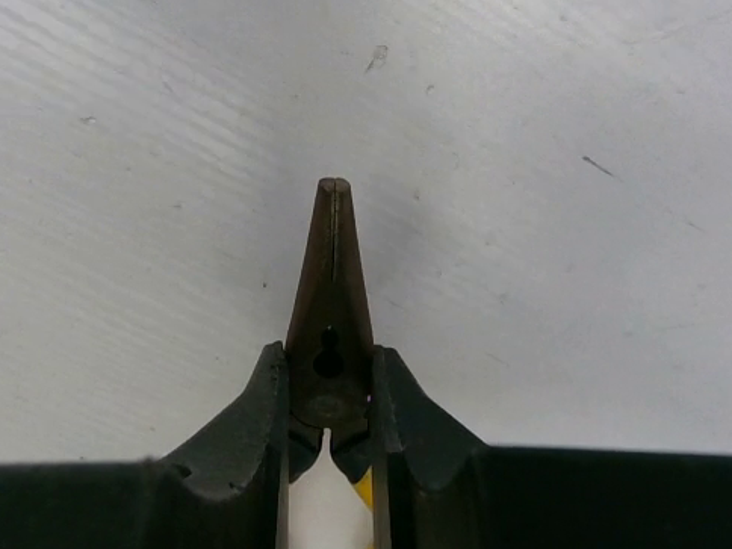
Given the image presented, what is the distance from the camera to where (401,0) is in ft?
0.441

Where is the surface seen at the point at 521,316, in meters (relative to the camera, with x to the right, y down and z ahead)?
(0.045, 0.012, 0.177)

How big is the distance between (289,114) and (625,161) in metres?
0.087

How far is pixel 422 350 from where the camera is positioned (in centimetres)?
18.0

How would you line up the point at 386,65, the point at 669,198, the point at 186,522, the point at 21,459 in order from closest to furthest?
1. the point at 186,522
2. the point at 386,65
3. the point at 669,198
4. the point at 21,459

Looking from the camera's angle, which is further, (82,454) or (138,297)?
(82,454)

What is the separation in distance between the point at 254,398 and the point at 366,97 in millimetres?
78

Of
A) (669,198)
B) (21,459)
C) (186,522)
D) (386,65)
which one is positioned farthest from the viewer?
(21,459)

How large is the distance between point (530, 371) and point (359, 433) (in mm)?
66

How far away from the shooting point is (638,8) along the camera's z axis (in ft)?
0.455

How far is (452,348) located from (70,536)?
15.2cm

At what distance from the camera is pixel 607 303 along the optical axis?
17.7 centimetres

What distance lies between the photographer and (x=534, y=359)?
0.184m

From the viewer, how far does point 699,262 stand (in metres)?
0.172

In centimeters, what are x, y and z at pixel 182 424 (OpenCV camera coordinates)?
(-5.9, 4.8, 18.9)

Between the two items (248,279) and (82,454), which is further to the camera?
(82,454)

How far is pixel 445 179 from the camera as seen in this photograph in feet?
0.510

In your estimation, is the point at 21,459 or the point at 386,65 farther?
the point at 21,459

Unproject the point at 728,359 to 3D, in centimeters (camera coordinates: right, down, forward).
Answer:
(11.2, 2.6, 18.9)

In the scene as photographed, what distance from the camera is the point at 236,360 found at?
178 millimetres

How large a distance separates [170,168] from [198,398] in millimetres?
75

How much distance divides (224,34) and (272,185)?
0.038 metres

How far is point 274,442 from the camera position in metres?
0.095
